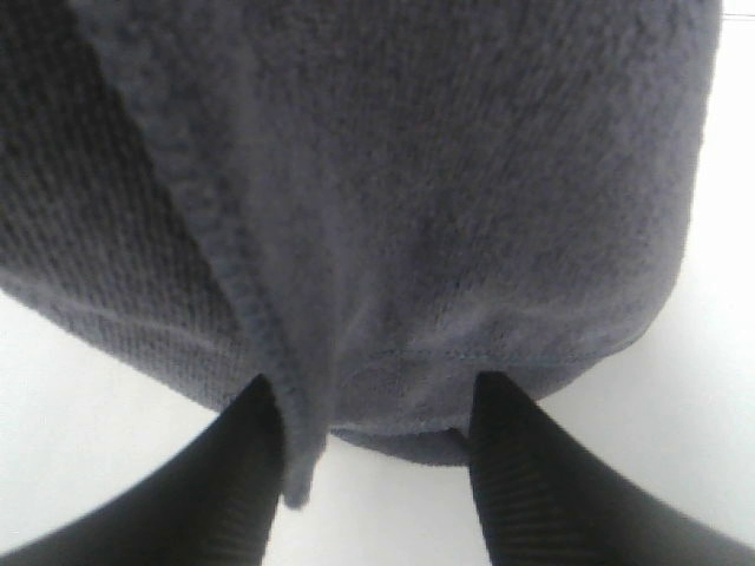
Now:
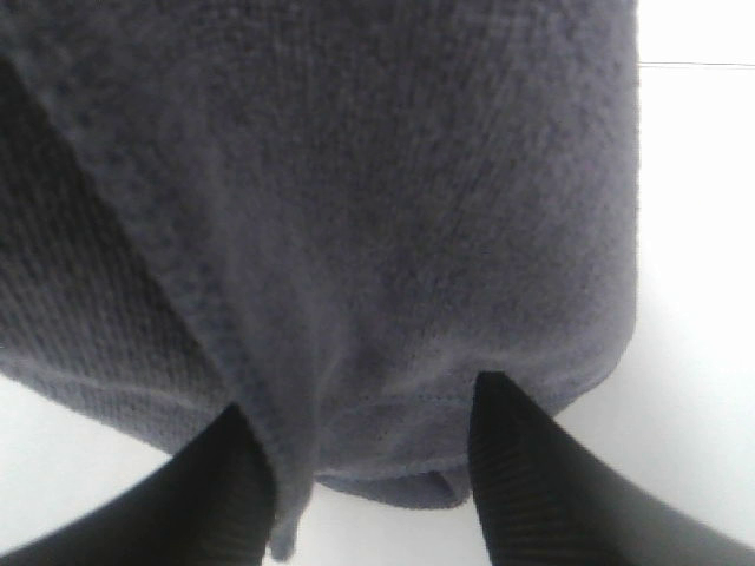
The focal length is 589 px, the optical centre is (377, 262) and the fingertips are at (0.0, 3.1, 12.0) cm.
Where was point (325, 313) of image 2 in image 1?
[354, 259]
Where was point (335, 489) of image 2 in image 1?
[353, 444]
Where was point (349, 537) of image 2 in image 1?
[366, 491]
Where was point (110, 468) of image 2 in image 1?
[129, 410]
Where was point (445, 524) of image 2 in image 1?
[461, 482]
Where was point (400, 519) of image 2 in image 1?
[417, 475]
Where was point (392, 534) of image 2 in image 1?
[408, 491]
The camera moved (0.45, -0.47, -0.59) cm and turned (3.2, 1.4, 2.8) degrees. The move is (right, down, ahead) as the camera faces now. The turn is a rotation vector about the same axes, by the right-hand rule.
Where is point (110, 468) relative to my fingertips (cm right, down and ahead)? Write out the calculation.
In image 1: (129, 410)
Lens distortion: small
With the camera's turn undone = (129, 410) rotated by (-3.2, -1.4, -2.8) degrees = (116, 460)
Shift in y = 460 − 468 = -8 px, too small to triangulate
Estimated depth ≈ 21.8 cm
Right of the camera = (x − centre x) × depth ÷ focal length = (110 − 377) × 21.8 ÷ 589 = -9.9 cm
Down from the camera = (y − centre y) × depth ÷ focal length = (468 − 262) × 21.8 ÷ 589 = 7.6 cm
From the fingertips = (right, down, depth) − fingertips = (-9.9, 7.6, 21.8) − (0.0, 3.1, 12.0) = (-9.9, 4.5, 9.8) cm
Between the fingers? no
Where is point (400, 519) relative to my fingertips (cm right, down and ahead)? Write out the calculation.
In image 1: (417, 475)
Lens distortion: small
With the camera's turn undone = (417, 475) rotated by (-3.2, -1.4, -2.8) degrees = (415, 511)
Shift in x = 415 − 400 = 15 px
Pixels from centre = 415 − 377 = 38 px
Depth = (focal length × move right − pixels from centre × move ahead) ÷ shift = (589 × 0.45 − 38 × (-0.59)) ÷ 15 = (265.05 − (-22.42)) ÷ 15 = 287.47 ÷ 15 = 19.2 cm
Right of the camera = (x − centre x) × depth ÷ focal length = (400 − 377) × 19.2 ÷ 589 = 0.7 cm
Down from the camera = (y − centre y) × depth ÷ focal length = (519 − 262) × 19.2 ÷ 589 = 8.4 cm
From the fingertips = (right, down, depth) − fingertips = (0.7, 8.4, 19.2) − (0.0, 3.1, 12.0) = (0.7, 5.3, 7.2) cm
Between the fingers? no
